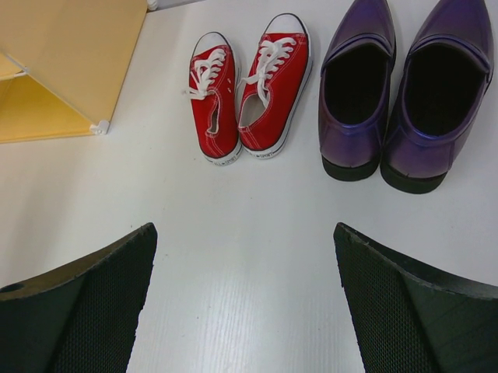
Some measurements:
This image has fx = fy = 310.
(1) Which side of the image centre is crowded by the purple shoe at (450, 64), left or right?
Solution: right
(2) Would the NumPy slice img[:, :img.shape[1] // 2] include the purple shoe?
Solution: no
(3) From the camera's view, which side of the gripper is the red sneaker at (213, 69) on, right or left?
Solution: left
